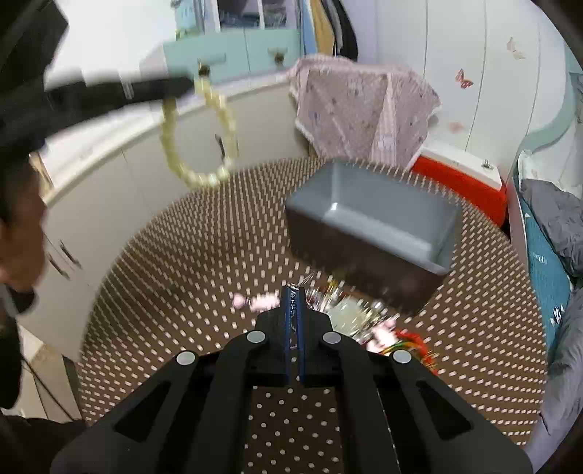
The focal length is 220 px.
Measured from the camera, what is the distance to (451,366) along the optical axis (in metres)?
0.128

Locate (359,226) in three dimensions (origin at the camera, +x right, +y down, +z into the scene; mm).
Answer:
(78, -13, 243)

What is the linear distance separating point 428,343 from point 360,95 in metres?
0.942

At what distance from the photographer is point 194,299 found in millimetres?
200

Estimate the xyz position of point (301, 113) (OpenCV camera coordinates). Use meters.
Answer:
(0.055, -0.605, 0.985)

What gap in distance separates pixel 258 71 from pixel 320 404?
3.724 ft

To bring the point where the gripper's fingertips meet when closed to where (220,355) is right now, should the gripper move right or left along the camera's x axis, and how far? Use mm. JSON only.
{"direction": "left", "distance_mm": 24}

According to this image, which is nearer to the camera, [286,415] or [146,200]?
[286,415]

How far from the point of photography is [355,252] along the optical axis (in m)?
0.166

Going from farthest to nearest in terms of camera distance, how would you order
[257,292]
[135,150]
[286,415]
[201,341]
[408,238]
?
1. [135,150]
2. [408,238]
3. [257,292]
4. [201,341]
5. [286,415]

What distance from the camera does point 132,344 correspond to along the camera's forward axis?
0.164 m

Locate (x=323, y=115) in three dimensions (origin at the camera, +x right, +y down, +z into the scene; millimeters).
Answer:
(159, -583, 960)

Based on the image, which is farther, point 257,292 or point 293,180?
point 293,180

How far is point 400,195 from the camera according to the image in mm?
207

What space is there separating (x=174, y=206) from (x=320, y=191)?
0.227 meters

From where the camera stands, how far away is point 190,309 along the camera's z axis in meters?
0.194

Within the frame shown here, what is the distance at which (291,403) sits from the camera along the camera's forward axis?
0.131 metres

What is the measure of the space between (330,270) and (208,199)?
21.1cm

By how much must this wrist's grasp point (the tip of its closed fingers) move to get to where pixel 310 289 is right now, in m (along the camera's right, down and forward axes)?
(0.017, 0.011, 0.070)

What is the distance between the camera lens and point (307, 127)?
1041 mm

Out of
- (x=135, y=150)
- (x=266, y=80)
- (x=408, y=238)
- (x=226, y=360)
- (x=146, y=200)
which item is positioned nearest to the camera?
(x=226, y=360)

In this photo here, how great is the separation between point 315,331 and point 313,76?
1100 millimetres

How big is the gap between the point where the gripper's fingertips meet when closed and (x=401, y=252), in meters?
0.079

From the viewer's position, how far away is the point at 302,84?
34.64 inches

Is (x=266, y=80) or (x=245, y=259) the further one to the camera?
(x=266, y=80)

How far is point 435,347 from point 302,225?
0.158 metres

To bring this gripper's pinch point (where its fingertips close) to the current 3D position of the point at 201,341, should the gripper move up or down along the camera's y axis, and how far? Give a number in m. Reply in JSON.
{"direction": "down", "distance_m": 0.053}
